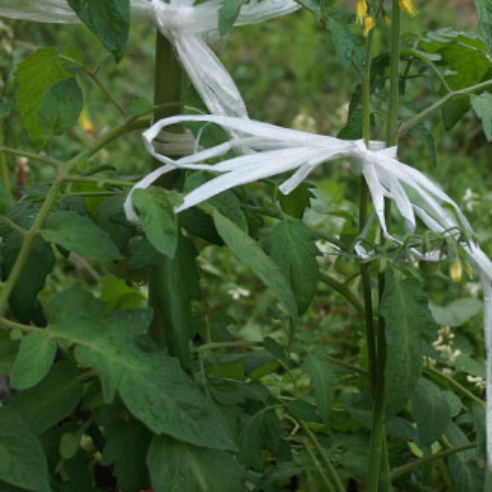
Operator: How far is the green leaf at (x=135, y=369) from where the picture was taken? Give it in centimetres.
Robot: 79.5 cm
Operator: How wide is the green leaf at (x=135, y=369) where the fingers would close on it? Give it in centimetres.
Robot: 5.1 cm
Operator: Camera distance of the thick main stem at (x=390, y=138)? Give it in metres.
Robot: 0.908 m
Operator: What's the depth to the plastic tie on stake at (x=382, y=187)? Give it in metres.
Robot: 0.889 m
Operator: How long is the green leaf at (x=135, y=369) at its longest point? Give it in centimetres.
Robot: 12.2 cm
